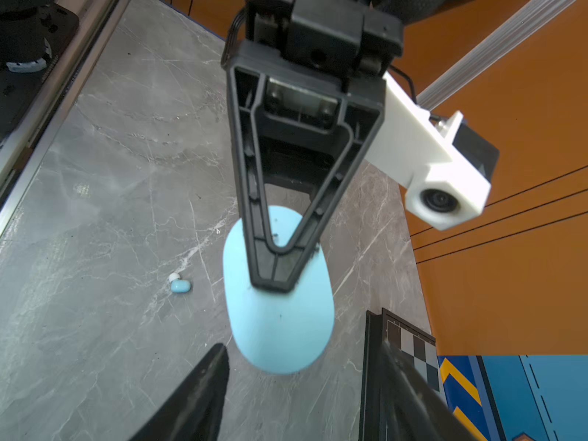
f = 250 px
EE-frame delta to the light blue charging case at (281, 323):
Left: 0.3 inches, up: 0.6 inches, forward: 0.1 inches.
